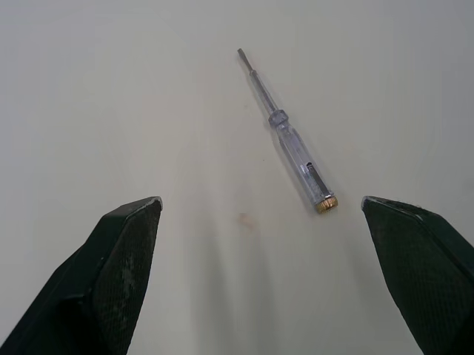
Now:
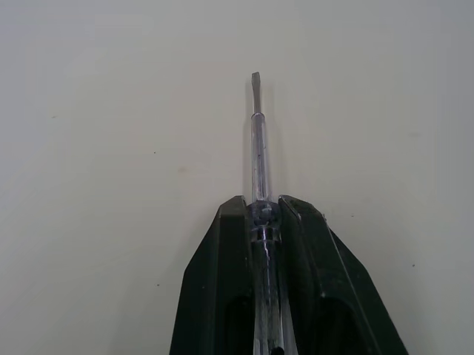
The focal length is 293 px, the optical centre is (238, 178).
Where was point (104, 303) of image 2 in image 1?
[236, 182]
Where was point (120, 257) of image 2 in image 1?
[232, 161]
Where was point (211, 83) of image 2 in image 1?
[230, 62]
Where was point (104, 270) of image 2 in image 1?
[227, 169]
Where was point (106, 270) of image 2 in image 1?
[229, 169]
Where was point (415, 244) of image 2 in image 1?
[366, 106]
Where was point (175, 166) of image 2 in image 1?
[235, 111]
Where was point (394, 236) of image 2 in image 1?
[356, 106]
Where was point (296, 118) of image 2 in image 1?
[286, 66]
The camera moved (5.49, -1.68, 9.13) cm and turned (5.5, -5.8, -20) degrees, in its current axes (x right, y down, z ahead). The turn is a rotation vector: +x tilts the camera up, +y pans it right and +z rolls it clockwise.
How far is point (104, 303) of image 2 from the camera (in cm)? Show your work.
In image 1: (236, 182)
Lens distortion: small
With the camera's turn undone = (236, 182) rotated by (-5.5, 5.8, 20) degrees = (259, 214)
Shift in x = 259 − 104 = 155 px
Pixels from centre = 259 − 238 = 21 px
Depth = (focal length × move right − pixels from centre × move ahead) / shift = (293 × 5.49 − 21 × 9.13) / 155 = (1608.57 − 191.73) / 155 = 1416.84 / 155 = 9.1 cm
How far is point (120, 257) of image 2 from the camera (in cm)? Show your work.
In image 1: (232, 161)
Lens distortion: small
With the camera's turn undone = (232, 161) rotated by (-5.5, 5.8, 20) degrees = (262, 193)
Shift in x = 262 − 120 = 142 px
Pixels from centre = 262 − 238 = 24 px
Depth = (focal length × move right − pixels from centre × move ahead) / shift = (293 × 5.49 − 24 × 9.13) / 142 = (1608.57 − 219.12) / 142 = 1389.45 / 142 = 9.8 cm
